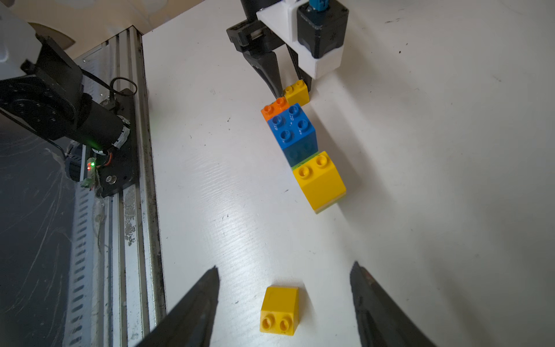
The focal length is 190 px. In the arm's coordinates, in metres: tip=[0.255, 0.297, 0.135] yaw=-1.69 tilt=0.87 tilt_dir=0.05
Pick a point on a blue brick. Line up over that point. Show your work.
Blue brick: at (291, 127)
Where the gripper would land: (303, 269)
Offset right in the picture ≈ 0.003 m
Offset up in the picture ≈ 0.109 m
Picture right, in the arm's axes = (cos(yaw), sin(yaw)) = (cos(-1.69), sin(-1.69)) = (-0.119, -0.993)
Picture up, in the arm's axes = (-sin(yaw), cos(yaw)) = (0.993, -0.119)
Move = offset right * picture right + offset up * picture up = 0.003 * (-0.119, -0.993) + 0.109 * (0.993, -0.119) = (0.108, -0.016) m
Target = tip + move = (0.255, 0.297) + (0.108, -0.016) = (0.363, 0.281) m
Length of the move = sqrt(0.108^2 + (-0.016)^2) = 0.109 m
Lined up before the move (within 0.02 m)? 0.109 >= 0.02, so no
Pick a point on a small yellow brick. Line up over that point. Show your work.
Small yellow brick: at (295, 95)
Where the gripper would land: (303, 269)
Offset right in the picture ≈ 0.000 m
Offset up in the picture ≈ 0.203 m
Picture right, in the arm's axes = (cos(yaw), sin(yaw)) = (cos(-1.69), sin(-1.69)) = (-0.119, -0.993)
Picture up, in the arm's axes = (-sin(yaw), cos(yaw)) = (0.993, -0.119)
Move = offset right * picture right + offset up * picture up = 0.000 * (-0.119, -0.993) + 0.203 * (0.993, -0.119) = (0.202, -0.024) m
Target = tip + move = (0.255, 0.297) + (0.202, -0.024) = (0.457, 0.273) m
Length of the move = sqrt(0.202^2 + (-0.024)^2) = 0.203 m
Lined up before the move (within 0.02 m)? 0.203 >= 0.02, so no
